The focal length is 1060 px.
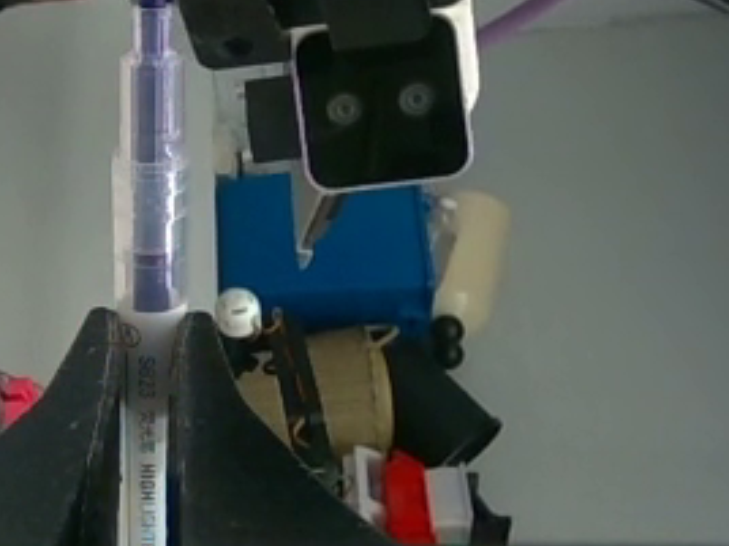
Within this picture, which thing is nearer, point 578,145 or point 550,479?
point 550,479

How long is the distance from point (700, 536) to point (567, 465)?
35.7 cm

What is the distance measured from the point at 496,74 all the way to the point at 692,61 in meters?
0.638

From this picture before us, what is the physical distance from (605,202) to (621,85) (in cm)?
44.6

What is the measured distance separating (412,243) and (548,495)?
0.729m

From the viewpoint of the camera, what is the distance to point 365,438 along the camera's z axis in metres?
2.604

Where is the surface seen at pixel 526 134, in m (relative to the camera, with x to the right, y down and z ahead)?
(0.481, -0.426, 3.318)

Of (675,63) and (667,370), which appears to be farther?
(675,63)

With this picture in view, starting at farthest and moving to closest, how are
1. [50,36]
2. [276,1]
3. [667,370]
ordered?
[667,370]
[50,36]
[276,1]

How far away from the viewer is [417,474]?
2571mm

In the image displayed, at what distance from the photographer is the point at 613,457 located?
9.522 feet

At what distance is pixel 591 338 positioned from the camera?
304.1 cm

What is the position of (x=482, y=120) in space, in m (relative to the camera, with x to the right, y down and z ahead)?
(0.352, -0.469, 3.316)

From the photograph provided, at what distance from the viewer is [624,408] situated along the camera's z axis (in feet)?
9.725

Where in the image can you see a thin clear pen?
(145,196)

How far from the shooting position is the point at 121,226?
0.127 metres

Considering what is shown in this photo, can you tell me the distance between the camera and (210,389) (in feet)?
0.348

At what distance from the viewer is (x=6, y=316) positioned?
2448 mm
